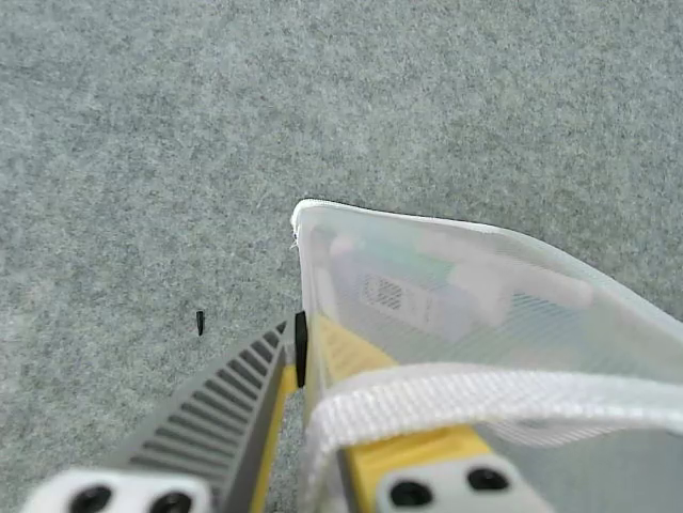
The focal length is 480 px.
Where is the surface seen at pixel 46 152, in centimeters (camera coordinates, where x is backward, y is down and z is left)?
(-23.7, -5.2, 14.4)

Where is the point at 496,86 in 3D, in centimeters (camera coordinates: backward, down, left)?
(-30.0, -10.6, -9.8)

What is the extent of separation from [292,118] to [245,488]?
21.8 centimetres

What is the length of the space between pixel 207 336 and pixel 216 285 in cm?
2.7

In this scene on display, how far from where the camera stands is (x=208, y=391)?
3.82 inches

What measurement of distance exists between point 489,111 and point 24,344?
0.935 ft

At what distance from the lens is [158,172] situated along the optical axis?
25.0 cm

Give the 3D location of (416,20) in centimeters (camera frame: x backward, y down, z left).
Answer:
(-28.8, -14.1, -4.6)

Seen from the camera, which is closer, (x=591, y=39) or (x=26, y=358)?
(x=26, y=358)

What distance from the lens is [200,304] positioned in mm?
253

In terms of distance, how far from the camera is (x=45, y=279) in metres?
0.23

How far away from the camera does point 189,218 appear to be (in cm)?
25.3

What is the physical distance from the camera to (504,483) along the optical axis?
0.07 m

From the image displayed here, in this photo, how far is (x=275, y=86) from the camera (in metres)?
0.27

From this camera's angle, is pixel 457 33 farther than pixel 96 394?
Yes

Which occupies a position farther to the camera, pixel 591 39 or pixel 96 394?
pixel 591 39

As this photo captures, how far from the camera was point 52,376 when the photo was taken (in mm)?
234

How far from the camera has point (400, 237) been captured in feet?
0.87

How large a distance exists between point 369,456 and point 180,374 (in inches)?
7.60

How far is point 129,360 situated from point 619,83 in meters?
0.35
